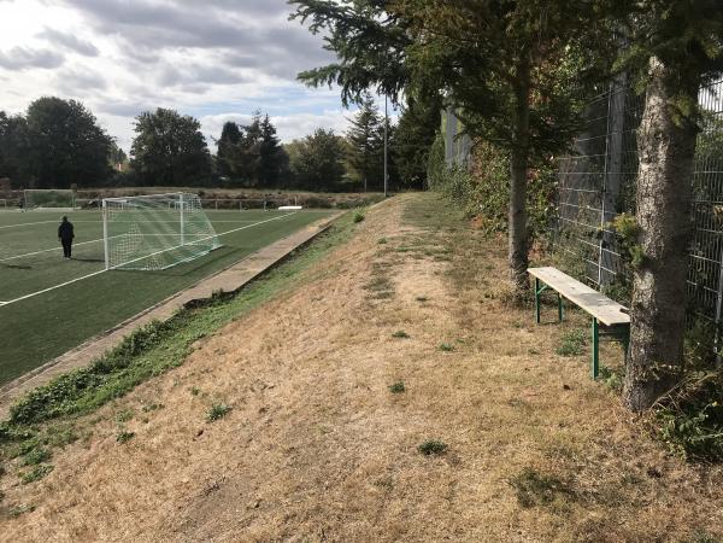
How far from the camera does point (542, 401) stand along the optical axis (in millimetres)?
4602

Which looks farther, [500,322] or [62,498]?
[500,322]

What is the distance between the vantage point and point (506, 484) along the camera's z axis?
3.54 m

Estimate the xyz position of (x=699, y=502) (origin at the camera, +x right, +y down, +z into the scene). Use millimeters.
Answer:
(1821, 1243, 3301)

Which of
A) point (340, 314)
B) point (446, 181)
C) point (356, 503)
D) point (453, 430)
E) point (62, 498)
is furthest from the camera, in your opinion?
point (446, 181)

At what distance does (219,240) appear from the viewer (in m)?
25.9

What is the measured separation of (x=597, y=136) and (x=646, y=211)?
4.84 meters

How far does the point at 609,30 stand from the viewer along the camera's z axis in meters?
4.46

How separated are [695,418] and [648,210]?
4.20 feet

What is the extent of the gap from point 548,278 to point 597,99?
302cm

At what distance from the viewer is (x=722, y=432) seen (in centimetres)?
360

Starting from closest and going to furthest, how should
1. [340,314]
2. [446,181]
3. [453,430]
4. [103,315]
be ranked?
1. [453,430]
2. [340,314]
3. [103,315]
4. [446,181]

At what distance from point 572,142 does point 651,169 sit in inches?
178

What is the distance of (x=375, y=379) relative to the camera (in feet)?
17.7

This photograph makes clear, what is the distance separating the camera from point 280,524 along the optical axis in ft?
11.7

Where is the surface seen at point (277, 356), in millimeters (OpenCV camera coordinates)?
(-978, 992, 7156)

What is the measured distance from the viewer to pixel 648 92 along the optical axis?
3.74 m

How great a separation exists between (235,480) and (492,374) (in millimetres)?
2256

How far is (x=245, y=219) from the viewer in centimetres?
3844

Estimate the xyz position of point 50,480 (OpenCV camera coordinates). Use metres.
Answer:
(-2.83, 1.90, 5.56)

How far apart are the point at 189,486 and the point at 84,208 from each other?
54.2 meters

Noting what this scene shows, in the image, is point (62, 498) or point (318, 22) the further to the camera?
point (318, 22)
